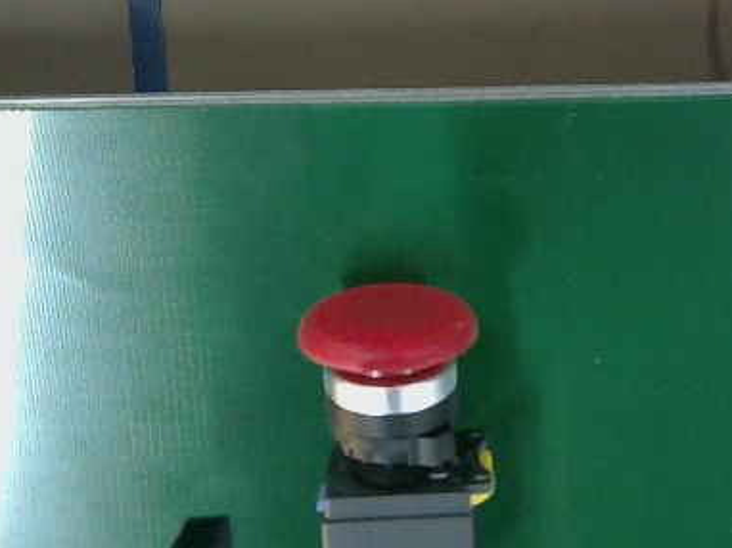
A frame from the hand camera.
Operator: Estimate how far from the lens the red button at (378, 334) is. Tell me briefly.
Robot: The red button at (378, 334) has a depth from the camera of 0.186 m.
